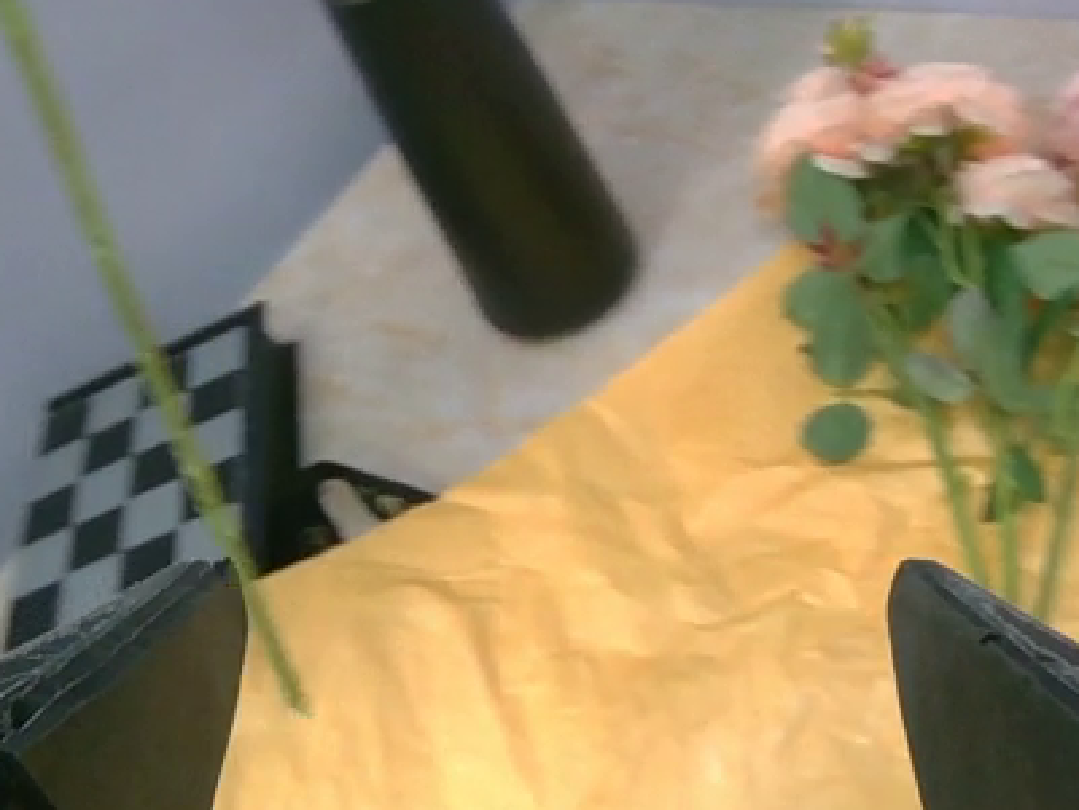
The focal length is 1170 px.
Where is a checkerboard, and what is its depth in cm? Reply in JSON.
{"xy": [114, 526], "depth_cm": 62.1}
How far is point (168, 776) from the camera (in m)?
0.121
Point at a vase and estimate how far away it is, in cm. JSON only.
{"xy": [456, 82], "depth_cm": 53.3}
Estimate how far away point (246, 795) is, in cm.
46.9
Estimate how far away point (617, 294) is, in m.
0.639
